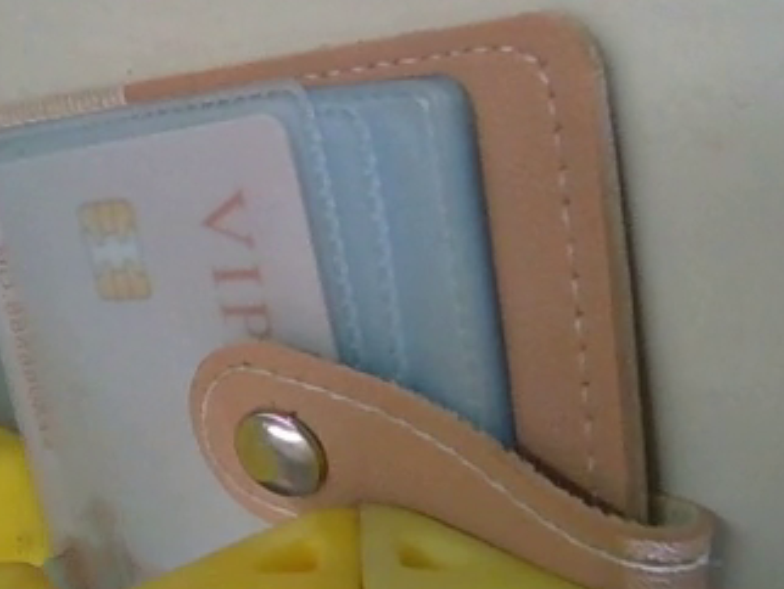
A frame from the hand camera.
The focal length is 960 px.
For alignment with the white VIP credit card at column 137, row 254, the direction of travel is left.
